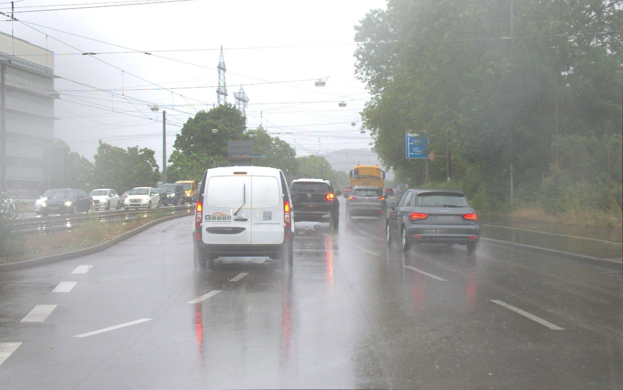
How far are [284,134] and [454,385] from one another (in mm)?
10505

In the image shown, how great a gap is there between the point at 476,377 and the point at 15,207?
12513 millimetres

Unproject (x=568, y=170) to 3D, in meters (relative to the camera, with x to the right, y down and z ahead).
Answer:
(8.90, -0.69, 38.21)

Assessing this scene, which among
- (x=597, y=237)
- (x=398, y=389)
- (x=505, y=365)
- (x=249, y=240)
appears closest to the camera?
(x=398, y=389)

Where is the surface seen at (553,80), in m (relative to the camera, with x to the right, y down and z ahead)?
(9.38, -4.20, 42.76)

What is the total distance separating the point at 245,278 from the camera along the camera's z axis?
1838 cm

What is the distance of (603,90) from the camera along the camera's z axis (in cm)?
4258

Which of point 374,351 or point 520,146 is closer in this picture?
point 374,351

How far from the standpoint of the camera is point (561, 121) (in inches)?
1725

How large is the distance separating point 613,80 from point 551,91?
268 centimetres

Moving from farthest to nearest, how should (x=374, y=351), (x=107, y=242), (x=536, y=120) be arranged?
(x=536, y=120), (x=107, y=242), (x=374, y=351)

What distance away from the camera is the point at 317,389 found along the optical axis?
8326mm

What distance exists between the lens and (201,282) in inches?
729

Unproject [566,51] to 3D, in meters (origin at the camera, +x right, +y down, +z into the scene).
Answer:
(9.98, -5.38, 43.16)

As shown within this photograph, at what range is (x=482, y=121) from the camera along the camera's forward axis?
49.6 meters

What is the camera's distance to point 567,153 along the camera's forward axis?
40.9 metres

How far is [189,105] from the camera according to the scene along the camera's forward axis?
1827 centimetres

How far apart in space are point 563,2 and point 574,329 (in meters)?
40.9

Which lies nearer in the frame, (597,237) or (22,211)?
(22,211)

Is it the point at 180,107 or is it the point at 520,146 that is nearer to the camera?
the point at 180,107

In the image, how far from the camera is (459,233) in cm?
2354

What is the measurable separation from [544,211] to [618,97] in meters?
5.85

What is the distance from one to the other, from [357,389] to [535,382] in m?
1.42
